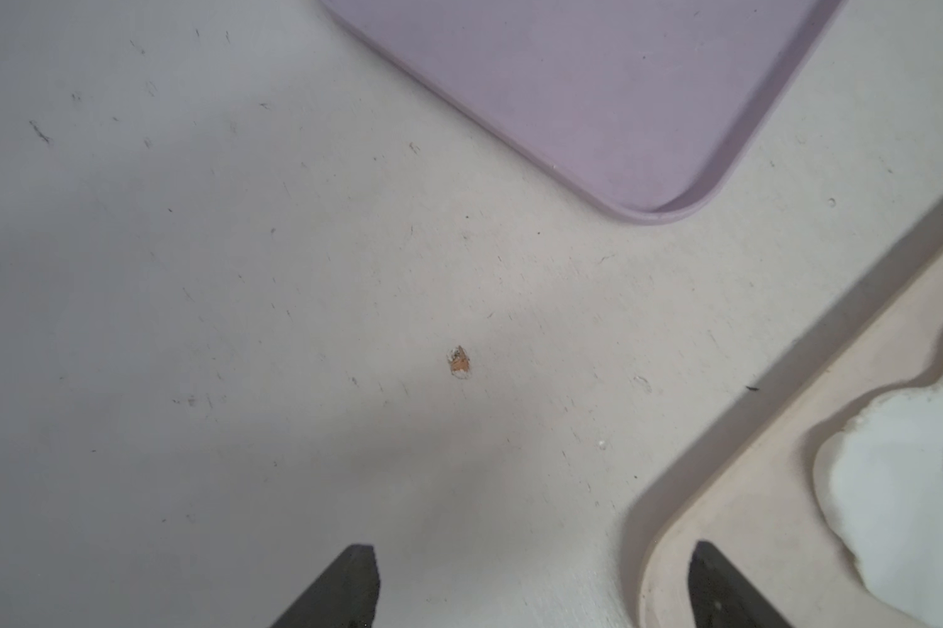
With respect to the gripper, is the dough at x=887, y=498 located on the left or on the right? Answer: right
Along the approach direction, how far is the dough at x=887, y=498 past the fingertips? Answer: 4.3 centimeters
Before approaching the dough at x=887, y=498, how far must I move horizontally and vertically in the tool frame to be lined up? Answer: right: 14.5 centimeters; down: 4.1 centimeters
